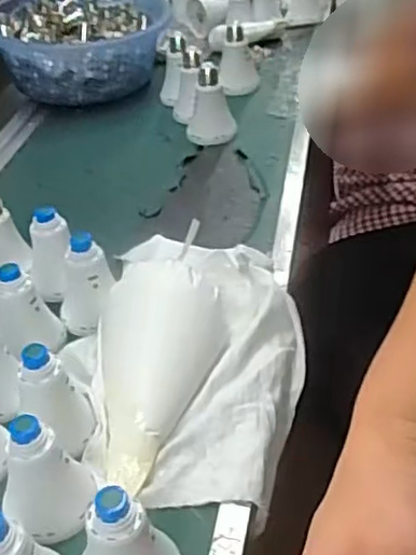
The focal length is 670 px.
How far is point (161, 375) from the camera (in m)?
0.505
